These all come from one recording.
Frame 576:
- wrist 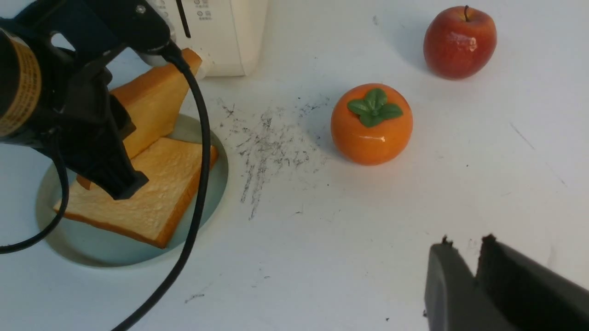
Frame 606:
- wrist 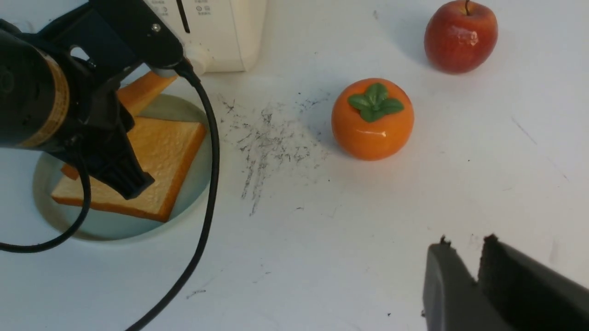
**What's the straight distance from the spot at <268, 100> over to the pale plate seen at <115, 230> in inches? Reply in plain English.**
Straight-line distance, the spot at <268, 100> to the pale plate seen at <115, 230>: 8.8 inches.

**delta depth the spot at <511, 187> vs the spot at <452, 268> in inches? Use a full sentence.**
With the spot at <452, 268> set to zero depth, the spot at <511, 187> sits at 12.9 inches.

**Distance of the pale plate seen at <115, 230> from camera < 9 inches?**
No

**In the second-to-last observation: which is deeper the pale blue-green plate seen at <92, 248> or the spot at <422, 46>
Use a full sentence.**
When the pale blue-green plate seen at <92, 248> and the spot at <422, 46> are compared by camera distance, the farther is the spot at <422, 46>.

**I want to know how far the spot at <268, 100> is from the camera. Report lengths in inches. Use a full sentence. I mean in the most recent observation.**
From where the picture was taken, the spot at <268, 100> is about 20.0 inches away.

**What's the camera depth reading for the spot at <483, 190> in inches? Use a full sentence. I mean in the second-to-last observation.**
Relative to the camera, the spot at <483, 190> sits at a depth of 17.0 inches.

